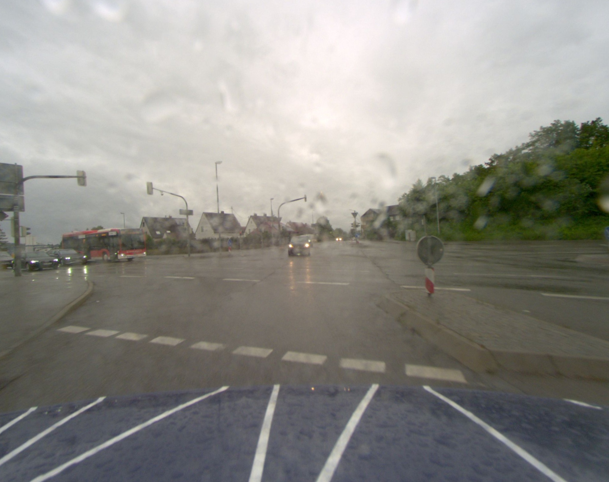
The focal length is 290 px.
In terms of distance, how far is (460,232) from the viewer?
3645 cm

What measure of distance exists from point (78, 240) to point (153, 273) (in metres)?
22.3

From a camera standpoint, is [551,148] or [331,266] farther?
[551,148]

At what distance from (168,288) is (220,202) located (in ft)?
52.4

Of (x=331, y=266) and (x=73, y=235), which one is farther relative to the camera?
(x=73, y=235)

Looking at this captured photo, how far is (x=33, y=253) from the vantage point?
20274 mm

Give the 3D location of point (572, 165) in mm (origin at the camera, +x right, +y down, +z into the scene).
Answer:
(24831, -7037, 29843)

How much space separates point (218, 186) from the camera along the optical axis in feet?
80.3

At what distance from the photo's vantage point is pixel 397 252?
23.0 m

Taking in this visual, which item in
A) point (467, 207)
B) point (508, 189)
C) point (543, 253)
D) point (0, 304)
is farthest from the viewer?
point (467, 207)

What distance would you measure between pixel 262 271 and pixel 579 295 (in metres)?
10.2

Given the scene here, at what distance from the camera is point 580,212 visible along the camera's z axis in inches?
1108

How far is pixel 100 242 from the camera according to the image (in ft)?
88.8

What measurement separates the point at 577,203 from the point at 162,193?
36955 millimetres

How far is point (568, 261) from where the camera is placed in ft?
46.3

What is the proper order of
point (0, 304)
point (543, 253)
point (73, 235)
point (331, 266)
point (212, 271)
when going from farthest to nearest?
1. point (73, 235)
2. point (543, 253)
3. point (331, 266)
4. point (212, 271)
5. point (0, 304)

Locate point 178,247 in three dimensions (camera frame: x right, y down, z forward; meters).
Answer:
(-20.39, 1.07, 45.06)

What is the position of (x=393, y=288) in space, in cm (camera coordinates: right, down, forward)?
(247, 135, 854)

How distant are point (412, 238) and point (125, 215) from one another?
50.1 m

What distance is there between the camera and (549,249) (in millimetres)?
20216

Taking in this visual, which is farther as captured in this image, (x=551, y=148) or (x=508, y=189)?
(x=551, y=148)

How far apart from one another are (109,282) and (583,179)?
3866 centimetres

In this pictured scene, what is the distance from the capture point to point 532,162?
3459 centimetres
